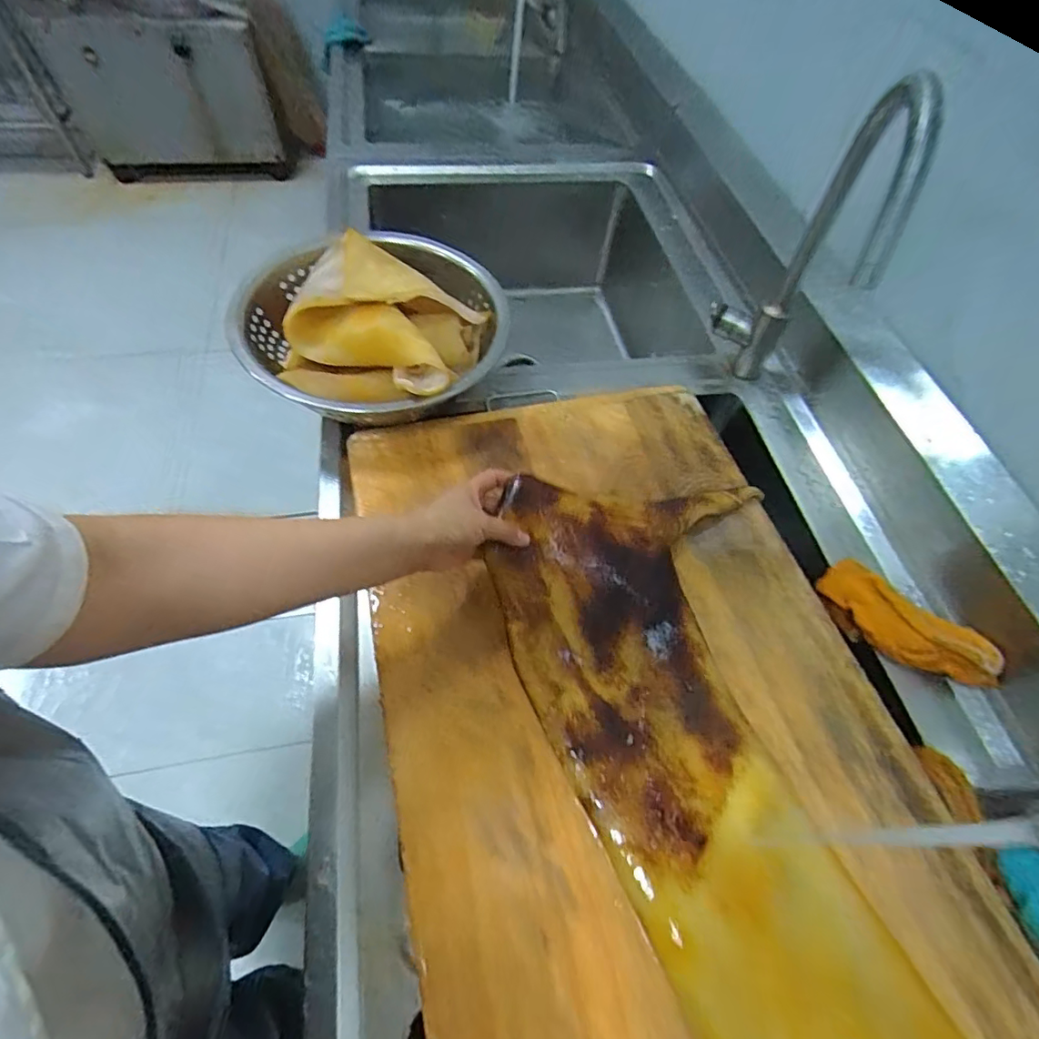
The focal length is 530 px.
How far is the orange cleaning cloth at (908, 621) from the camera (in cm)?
54.6
